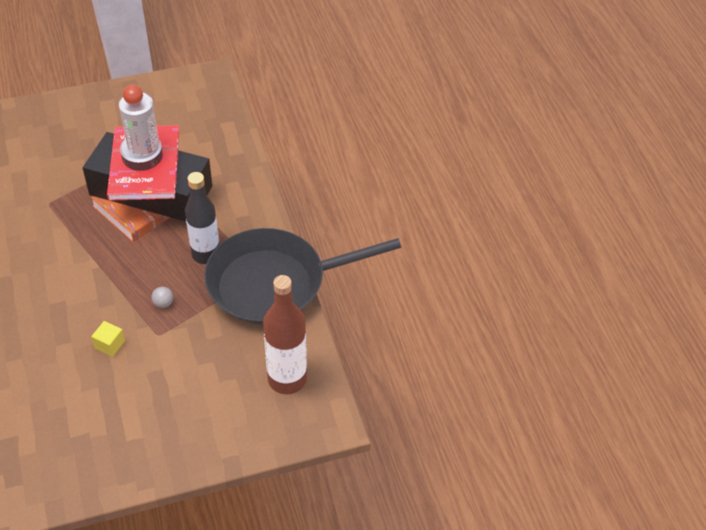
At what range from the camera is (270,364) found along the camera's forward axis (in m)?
2.04

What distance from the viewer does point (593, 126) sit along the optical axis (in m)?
3.67

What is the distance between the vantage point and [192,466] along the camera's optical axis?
1996 millimetres

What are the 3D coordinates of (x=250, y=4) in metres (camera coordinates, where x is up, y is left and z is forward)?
(0.962, 0.379, 4.046)

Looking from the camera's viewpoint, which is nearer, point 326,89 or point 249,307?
point 249,307

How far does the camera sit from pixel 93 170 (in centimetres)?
229.4

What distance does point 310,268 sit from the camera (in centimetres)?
226.6

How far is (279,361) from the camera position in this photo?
2010mm

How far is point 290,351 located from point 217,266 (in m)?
0.35

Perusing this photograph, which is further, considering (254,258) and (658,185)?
(658,185)

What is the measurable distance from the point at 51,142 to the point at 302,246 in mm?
671

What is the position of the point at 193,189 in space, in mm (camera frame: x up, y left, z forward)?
(147, 310, 2134)

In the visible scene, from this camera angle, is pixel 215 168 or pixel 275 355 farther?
pixel 215 168

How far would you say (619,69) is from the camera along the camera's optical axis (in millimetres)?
3858

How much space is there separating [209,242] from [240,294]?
122 mm

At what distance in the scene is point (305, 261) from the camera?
7.481 ft

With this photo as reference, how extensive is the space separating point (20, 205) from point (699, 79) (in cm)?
247.6
